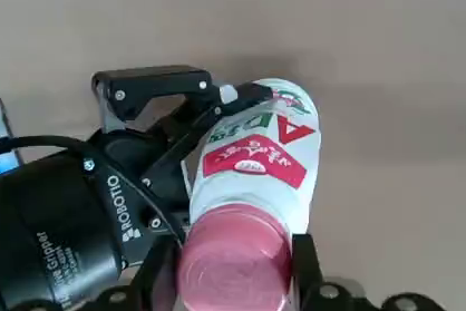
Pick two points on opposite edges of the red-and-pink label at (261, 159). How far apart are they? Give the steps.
Physical span ≈ 4.3 cm
Edges: (209, 152), (301, 165)
Span in the image = √((301 - 209)² + (165 - 152)²) = 93 px
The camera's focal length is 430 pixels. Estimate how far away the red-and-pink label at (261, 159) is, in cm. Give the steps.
Distance from the camera = focal length · physical span / span in the image = 430 · 4.3 / 93 = 19.9 cm
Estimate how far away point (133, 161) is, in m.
0.223
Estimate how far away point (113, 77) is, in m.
0.212
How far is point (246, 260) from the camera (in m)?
0.143
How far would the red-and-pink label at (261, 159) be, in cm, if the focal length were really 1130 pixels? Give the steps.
Distance from the camera = focal length · physical span / span in the image = 1130 · 4.3 / 93 = 52.2 cm
